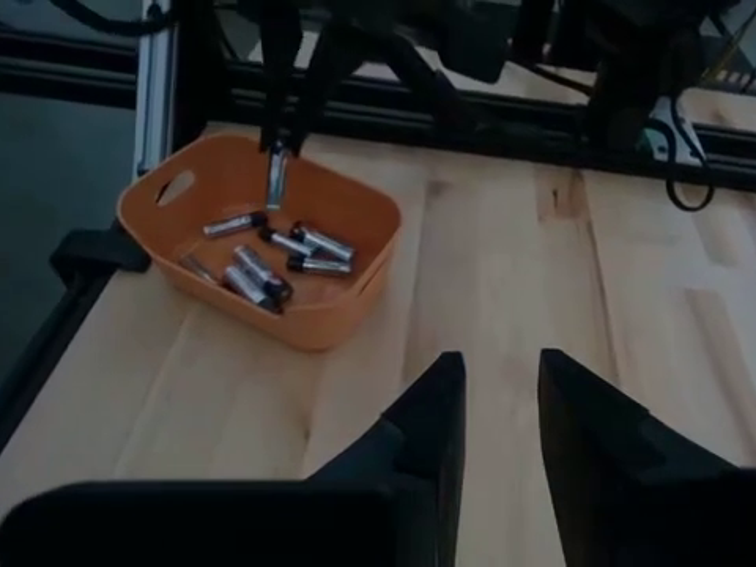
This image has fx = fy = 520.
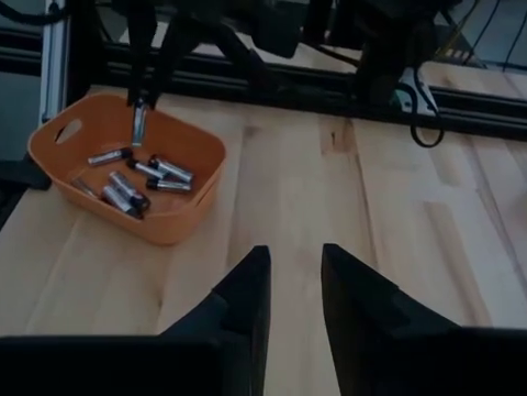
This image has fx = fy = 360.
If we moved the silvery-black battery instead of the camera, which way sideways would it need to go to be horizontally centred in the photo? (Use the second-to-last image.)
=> right
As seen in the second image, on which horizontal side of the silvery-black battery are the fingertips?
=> right
